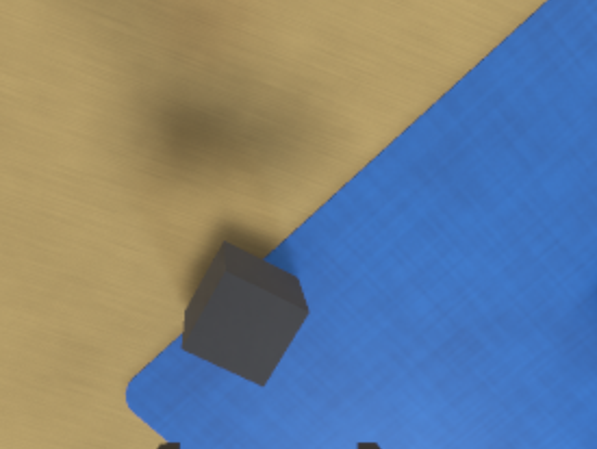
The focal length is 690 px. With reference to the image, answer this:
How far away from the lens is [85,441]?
0.312m

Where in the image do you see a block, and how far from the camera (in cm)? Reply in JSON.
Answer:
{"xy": [244, 315], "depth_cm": 26.1}

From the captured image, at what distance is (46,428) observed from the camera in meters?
0.307

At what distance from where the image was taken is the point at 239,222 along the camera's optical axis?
0.290 metres

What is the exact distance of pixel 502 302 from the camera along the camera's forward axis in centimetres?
31.3

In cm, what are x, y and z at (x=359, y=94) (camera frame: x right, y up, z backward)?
(2.4, 5.2, -28.0)

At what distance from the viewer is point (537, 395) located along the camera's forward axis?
330 mm

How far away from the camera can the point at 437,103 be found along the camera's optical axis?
0.930ft

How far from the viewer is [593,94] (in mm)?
290

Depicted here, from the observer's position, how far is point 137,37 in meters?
0.263

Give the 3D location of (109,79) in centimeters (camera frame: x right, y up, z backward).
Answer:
(-7.5, 5.7, -26.6)
